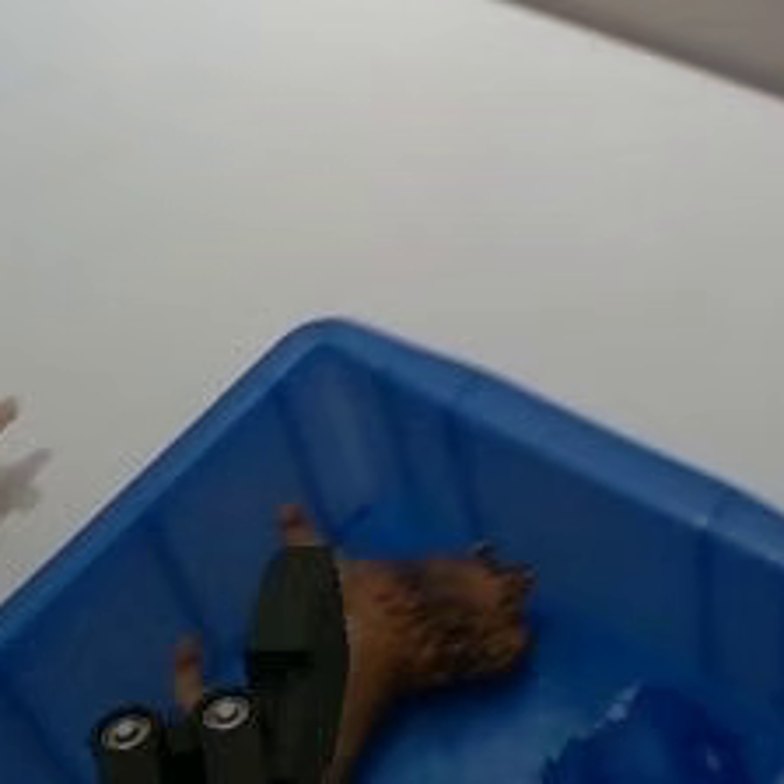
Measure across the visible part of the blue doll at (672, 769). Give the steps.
Actual size ≈ 4.8 cm
Endpoints: (542, 775), (748, 767)
Size in the image = √((748 - 542)² + (775 - 767)²) = 206 px
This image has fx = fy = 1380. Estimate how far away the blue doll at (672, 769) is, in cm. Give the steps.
Distance = focal length · actual size / size in the image = 1380 · 4.8 / 206 = 32.2 cm
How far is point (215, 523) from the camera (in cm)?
35.1
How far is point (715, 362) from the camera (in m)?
0.444
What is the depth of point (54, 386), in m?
0.460
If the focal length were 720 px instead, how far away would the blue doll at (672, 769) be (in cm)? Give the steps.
Distance = focal length · actual size / size in the image = 720 · 4.8 / 206 = 16.8 cm
